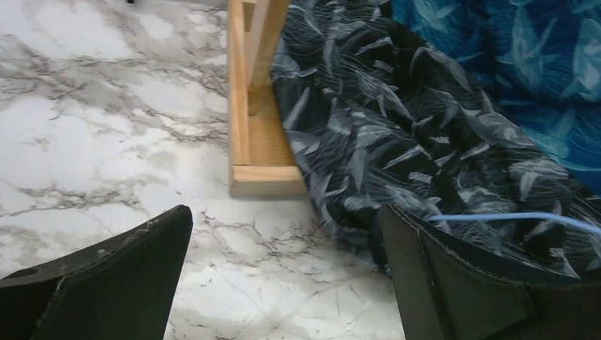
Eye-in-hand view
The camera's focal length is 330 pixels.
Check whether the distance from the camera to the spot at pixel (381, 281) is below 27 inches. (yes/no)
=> Yes
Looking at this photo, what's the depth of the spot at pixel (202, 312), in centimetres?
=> 30.2 centimetres
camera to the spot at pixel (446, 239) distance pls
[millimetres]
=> 101 millimetres
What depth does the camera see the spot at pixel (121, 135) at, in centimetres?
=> 33.9 centimetres
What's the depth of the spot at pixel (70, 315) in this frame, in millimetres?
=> 70 millimetres
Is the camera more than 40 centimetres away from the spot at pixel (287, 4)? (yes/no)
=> No
